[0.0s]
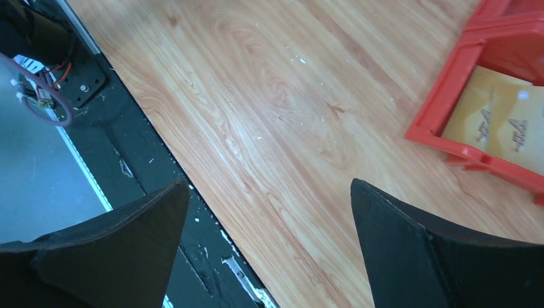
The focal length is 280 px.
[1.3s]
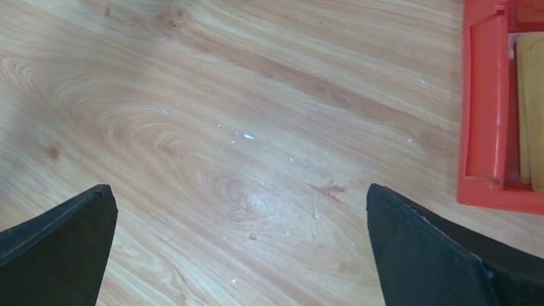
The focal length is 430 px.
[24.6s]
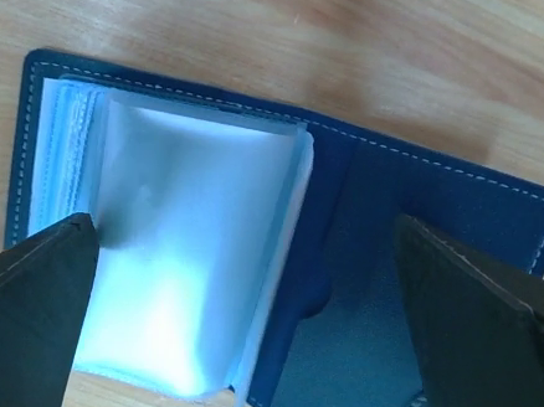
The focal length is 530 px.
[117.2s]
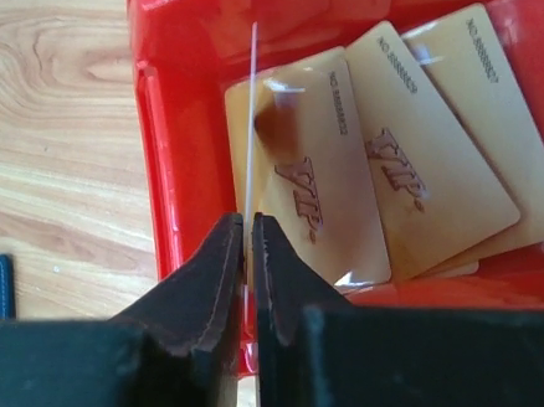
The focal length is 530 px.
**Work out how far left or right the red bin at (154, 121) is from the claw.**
left: 2.9 centimeters

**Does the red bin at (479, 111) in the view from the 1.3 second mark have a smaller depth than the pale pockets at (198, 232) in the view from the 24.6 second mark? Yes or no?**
no

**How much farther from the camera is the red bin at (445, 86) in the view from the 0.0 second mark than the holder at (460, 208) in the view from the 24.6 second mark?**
10.7 centimeters

